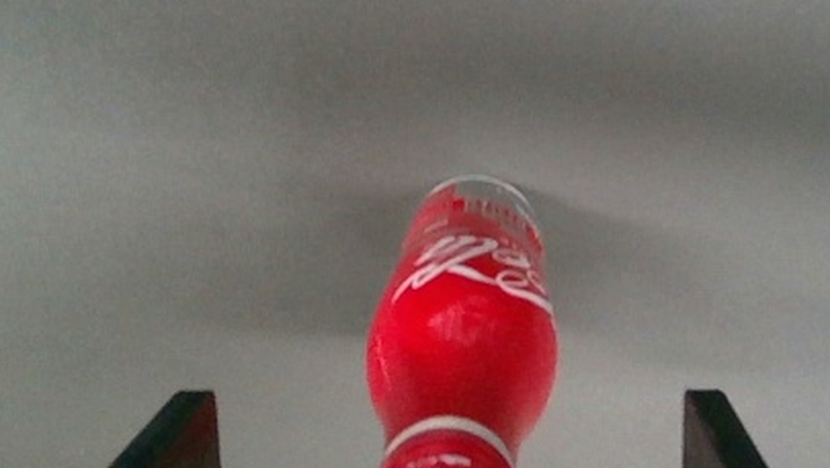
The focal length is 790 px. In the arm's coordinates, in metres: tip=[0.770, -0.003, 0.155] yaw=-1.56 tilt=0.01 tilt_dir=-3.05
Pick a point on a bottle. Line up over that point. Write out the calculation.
Bottle: at (462, 337)
Spot straight below the gripper: (441, 405)
Offset right in the picture ~ 0.003 m
Offset up in the picture ~ 0.001 m
Picture right, in the arm's axes = (cos(yaw), sin(yaw)) = (cos(-1.56), sin(-1.56)) = (0.011, -1.000)
Picture up, in the arm's axes = (-sin(yaw), cos(yaw)) = (1.000, 0.011)
Move = offset right * picture right + offset up * picture up = 0.003 * (0.011, -1.000) + 0.001 * (1.000, 0.011) = (0.001, -0.003) m
Target = tip + move = (0.770, -0.003) + (0.001, -0.003) = (0.771, -0.006) m
Length of the move = sqrt(0.001**2 + (-0.003)**2) = 0.003 m
Lined up before the move (within 0.02 m)? 0.003 < 0.02, so yes
